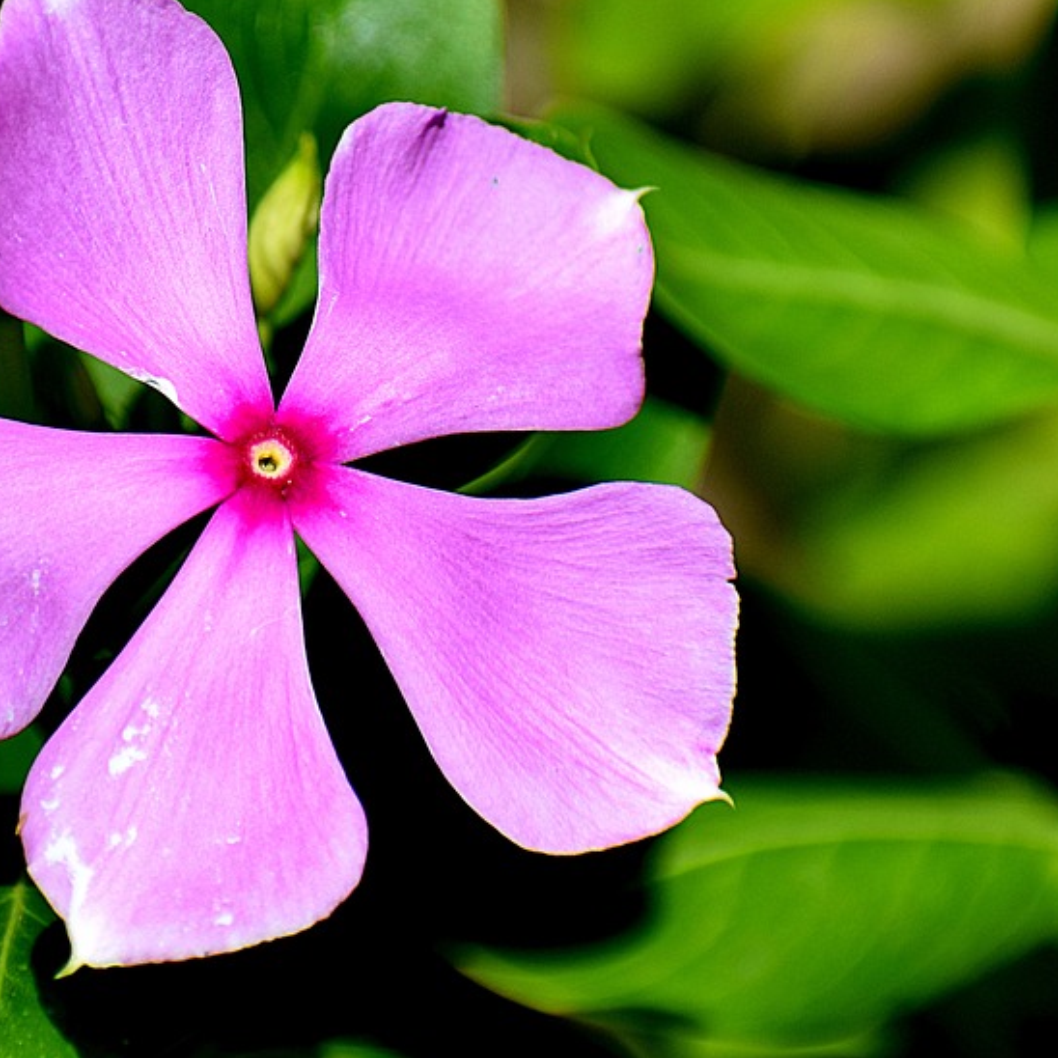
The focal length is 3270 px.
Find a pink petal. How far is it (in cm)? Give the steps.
Position in the image: (201, 767)
Edges: (147, 960), (265, 501)
Size in pixels = sqrt((265 - 147)^2 + (960 - 501)^2) = 474 px
Actual size: about 2.0 cm
Depth = focal length * actual size / size in pixels = 3270 * 2.0 / 474 = 13.8 cm
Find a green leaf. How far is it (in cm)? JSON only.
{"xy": [829, 914], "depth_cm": 18.3}
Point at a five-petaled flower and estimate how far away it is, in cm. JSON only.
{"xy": [221, 659], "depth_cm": 13.9}
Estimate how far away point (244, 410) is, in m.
0.14
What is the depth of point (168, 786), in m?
0.14
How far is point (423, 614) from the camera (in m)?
0.14
